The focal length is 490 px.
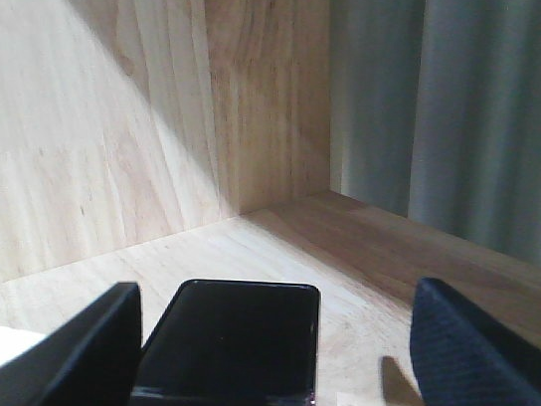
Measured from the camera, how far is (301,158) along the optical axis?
1.325 feet

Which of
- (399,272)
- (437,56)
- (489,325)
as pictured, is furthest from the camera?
(437,56)

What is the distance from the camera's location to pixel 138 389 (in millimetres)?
216

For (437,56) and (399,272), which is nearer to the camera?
(399,272)

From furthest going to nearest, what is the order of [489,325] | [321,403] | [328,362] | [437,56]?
[437,56]
[328,362]
[321,403]
[489,325]

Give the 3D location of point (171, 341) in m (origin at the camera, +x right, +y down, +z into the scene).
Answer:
(-0.049, 0.069, 0.247)

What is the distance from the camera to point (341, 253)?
13.09 inches

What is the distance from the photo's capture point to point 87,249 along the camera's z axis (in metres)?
0.320

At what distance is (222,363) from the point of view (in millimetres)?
229

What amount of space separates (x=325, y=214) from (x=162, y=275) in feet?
0.477

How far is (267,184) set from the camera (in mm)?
391

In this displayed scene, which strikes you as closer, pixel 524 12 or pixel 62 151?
pixel 62 151

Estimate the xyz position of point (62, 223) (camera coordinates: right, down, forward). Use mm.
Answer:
(-128, 12, 306)

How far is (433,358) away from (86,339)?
0.070 m

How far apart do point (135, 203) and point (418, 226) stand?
8.15 inches

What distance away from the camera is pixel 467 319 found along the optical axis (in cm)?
9.4

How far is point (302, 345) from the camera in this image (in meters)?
0.239

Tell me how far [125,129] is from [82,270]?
0.092 m

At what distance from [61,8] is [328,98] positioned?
211mm

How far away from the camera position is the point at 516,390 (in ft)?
0.240

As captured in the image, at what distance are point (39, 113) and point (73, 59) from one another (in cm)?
3.7

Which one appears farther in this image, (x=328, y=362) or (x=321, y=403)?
(x=328, y=362)

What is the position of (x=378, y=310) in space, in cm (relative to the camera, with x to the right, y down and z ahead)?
(5.9, 5.9, 26.9)
